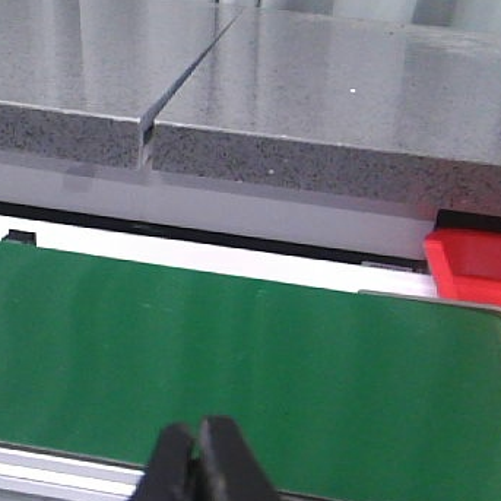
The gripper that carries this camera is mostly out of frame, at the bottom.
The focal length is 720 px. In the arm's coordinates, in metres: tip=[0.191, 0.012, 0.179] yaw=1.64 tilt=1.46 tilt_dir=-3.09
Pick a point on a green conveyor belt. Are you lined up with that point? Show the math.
Green conveyor belt: at (376, 400)
Going straight down, the gripper lands: below the picture
Gap right in the picture: about 0.078 m
Gap up in the picture: about 0.155 m
Picture right, in the arm's axes = (cos(yaw), sin(yaw)) = (cos(1.64), sin(1.64)) = (-0.069, 0.998)
Picture up, in the arm's axes = (-sin(yaw), cos(yaw)) = (-0.998, -0.069)
Move = gap right * picture right + gap up * picture up = 0.078 * (-0.069, 0.998) + 0.155 * (-0.998, -0.069) = (-0.160, 0.067) m
New position = tip + move = (0.191, 0.012) + (-0.160, 0.067) = (0.031, 0.079) m
Distance to move = sqrt((-0.160)^2 + 0.067^2) = 0.173 m
Lined up (within 0.02 m)? 0.173 >= 0.02, so no
